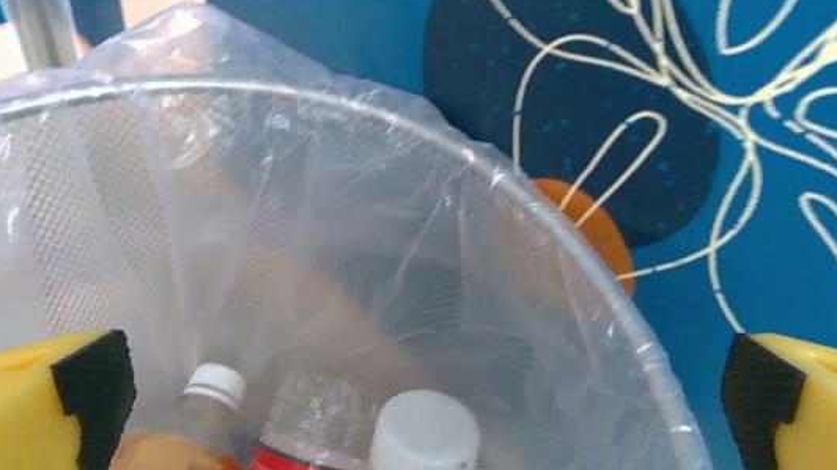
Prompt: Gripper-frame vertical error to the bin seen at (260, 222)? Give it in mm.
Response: down 78 millimeters

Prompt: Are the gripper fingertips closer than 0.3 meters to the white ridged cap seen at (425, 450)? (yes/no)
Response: yes

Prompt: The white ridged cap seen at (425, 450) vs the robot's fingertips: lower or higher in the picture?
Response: lower

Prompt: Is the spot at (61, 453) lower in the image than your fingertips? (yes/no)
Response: yes

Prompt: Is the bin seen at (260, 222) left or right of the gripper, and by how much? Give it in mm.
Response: left 72 millimeters

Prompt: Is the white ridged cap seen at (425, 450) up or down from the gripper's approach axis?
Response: down

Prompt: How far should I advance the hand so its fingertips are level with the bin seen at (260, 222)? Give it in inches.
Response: 6.1 inches

